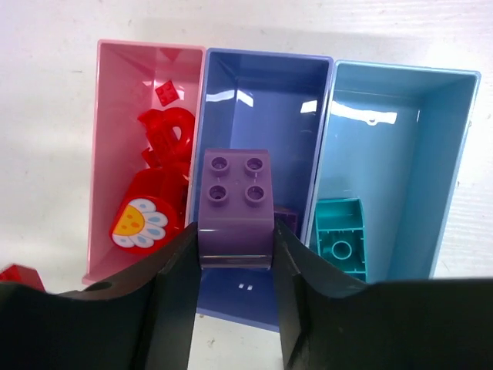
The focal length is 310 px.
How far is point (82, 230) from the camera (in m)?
0.296
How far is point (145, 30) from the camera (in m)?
0.260
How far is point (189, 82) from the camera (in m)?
0.252
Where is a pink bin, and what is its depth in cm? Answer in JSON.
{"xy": [132, 68], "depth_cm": 22.6}
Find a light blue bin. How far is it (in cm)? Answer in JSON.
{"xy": [397, 122], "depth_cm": 22.6}
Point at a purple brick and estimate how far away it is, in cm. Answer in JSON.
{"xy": [236, 204], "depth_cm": 13.9}
